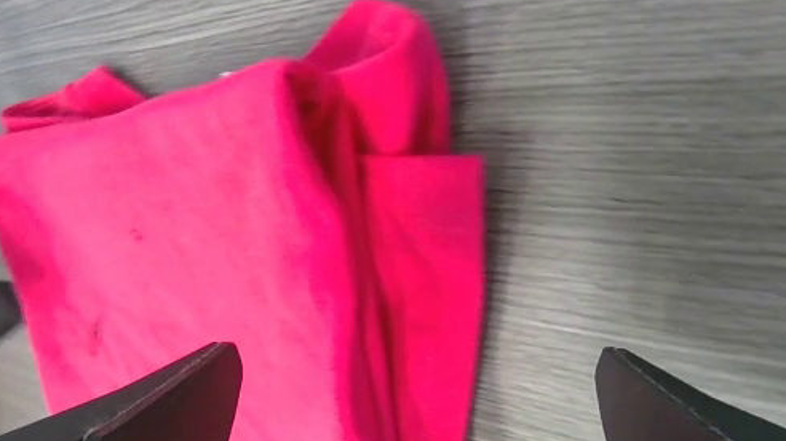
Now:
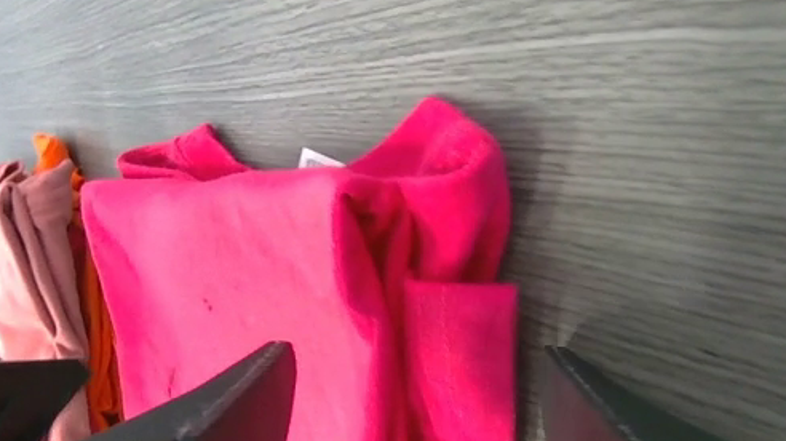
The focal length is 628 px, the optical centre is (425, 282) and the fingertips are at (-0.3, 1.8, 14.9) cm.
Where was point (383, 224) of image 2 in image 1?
[325, 111]
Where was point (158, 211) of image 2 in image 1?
[72, 148]
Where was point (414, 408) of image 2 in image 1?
[381, 281]
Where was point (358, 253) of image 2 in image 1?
[301, 143]
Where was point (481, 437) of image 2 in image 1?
[451, 299]
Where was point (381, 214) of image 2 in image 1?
[322, 102]
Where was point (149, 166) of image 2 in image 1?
[39, 117]
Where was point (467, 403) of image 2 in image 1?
[435, 269]
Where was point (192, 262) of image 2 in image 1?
[116, 193]
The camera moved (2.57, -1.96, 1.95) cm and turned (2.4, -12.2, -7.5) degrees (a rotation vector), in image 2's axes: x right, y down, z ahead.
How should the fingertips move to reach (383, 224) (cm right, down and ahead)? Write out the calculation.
In image 1: (325, 111)
Lens distortion: small
With the camera's turn undone = (325, 111) rotated by (-2.4, 12.2, 7.5) degrees = (481, 137)
Parallax in x = 481 - 383 = 98 px
Pixels from centre = 481 - 425 = 56 px
Depth = (focal length × move right - pixels from centre × move ahead) / parallax = (628 × 2.57 - 56 × 1.95) / 98 = (1613.96 - 109.2) / 98 = 1504.76 / 98 = 15.4 cm
Right of the camera = (x - centre x) × depth / focal length = (383 - 425) × 15.4 / 628 = -1.0 cm
Down from the camera = (y - centre y) × depth / focal length = (224 - 282) × 15.4 / 628 = -1.4 cm
From the fingertips = (right, down, depth) - fingertips = (-1.0, -1.4, 15.4) - (-0.3, 1.8, 14.9) = (-0.7, -3.2, 0.5) cm
If I closed now, would that point be between the fingertips? no
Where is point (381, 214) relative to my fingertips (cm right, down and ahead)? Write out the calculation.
In image 1: (322, 102)
Lens distortion: small
With the camera's turn undone = (322, 102) rotated by (-2.4, 12.2, 7.5) degrees = (479, 129)
Parallax in x = 479 - 381 = 98 px
Pixels from centre = 479 - 425 = 54 px
Depth = (focal length × move right - pixels from centre × move ahead) / parallax = (628 × 2.57 - 54 × 1.95) / 98 = (1613.96 - 105.3) / 98 = 1508.66 / 98 = 15.4 cm
Right of the camera = (x - centre x) × depth / focal length = (381 - 425) × 15.4 / 628 = -1.1 cm
Down from the camera = (y - centre y) × depth / focal length = (214 - 282) × 15.4 / 628 = -1.7 cm
From the fingertips = (right, down, depth) - fingertips = (-1.1, -1.7, 15.4) - (-0.3, 1.8, 14.9) = (-0.8, -3.5, 0.5) cm
If I closed now, would that point be between the fingertips? no
